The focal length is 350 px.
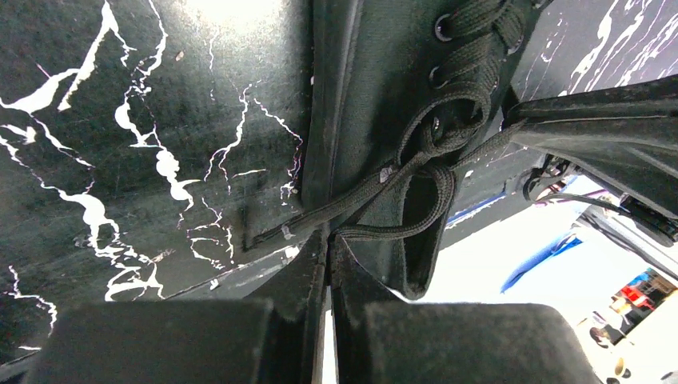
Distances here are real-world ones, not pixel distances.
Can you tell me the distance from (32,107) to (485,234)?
445 millimetres

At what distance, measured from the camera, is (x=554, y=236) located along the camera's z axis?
2.289 ft

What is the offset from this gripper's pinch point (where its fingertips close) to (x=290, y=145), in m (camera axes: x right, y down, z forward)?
(-0.018, -0.042, 0.019)

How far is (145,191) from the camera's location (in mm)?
144

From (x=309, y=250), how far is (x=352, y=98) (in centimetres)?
5.7

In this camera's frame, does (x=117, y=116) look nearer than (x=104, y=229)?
Yes

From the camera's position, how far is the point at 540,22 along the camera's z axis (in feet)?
0.675

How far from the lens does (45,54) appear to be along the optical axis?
9.8 cm

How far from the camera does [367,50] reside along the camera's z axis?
0.387 ft

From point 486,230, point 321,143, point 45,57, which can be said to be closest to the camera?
point 45,57

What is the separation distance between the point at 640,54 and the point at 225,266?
1.317ft

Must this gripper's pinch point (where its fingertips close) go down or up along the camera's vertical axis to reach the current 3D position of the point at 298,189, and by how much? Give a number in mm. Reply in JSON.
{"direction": "up", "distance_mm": 21}

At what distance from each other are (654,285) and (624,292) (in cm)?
26.1

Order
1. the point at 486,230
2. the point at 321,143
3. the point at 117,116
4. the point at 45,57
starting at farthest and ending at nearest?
the point at 486,230 > the point at 321,143 > the point at 117,116 > the point at 45,57

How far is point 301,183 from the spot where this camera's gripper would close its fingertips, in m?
0.051

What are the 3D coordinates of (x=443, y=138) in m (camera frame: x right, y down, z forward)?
(0.040, -0.021, 0.126)

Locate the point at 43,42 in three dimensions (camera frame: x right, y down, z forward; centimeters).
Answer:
(-8.1, -4.3, 9.6)

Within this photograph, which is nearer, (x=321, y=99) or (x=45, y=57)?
(x=45, y=57)

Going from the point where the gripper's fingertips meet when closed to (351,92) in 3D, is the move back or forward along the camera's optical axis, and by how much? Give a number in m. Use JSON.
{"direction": "back", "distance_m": 0.023}

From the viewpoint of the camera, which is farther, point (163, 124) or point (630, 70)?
point (630, 70)

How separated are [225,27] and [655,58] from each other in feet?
1.395

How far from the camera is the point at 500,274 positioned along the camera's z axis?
668 millimetres

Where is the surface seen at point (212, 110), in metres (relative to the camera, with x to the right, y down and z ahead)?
(-0.047, -0.034, 0.136)

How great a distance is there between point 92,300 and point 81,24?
132mm

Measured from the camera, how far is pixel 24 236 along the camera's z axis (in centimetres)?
13.0

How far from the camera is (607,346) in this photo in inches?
96.13

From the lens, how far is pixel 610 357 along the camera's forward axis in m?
2.395
